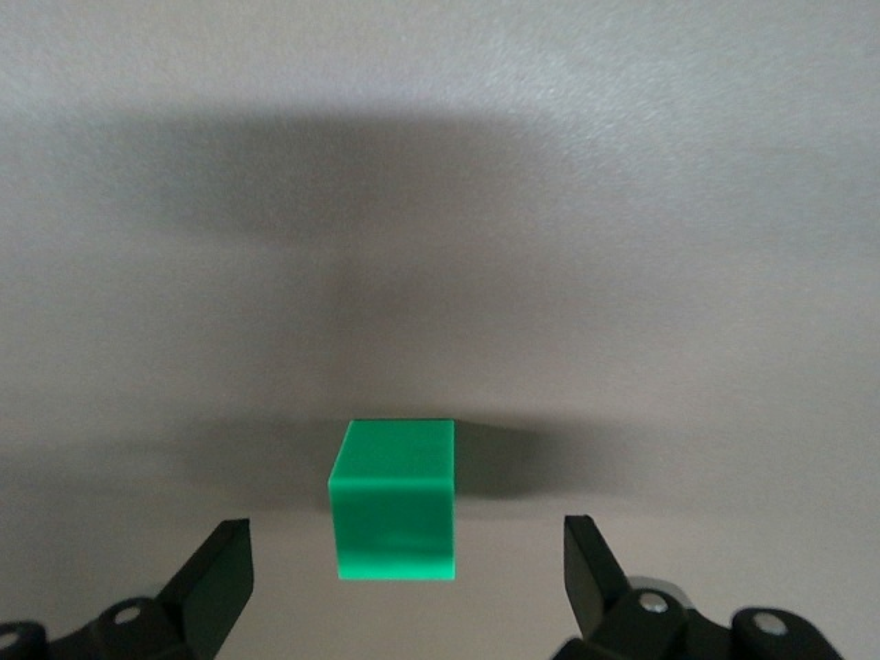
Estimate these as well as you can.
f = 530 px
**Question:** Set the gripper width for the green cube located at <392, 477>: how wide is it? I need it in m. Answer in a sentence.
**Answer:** The green cube located at <392, 477> is roughly 0.033 m across.

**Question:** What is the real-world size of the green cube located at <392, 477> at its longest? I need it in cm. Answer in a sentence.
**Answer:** The physical length of the green cube located at <392, 477> comes to roughly 4.7 cm.

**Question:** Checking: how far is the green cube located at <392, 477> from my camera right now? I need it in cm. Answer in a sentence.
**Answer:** The range from the camera to the green cube located at <392, 477> is 14.5 cm.

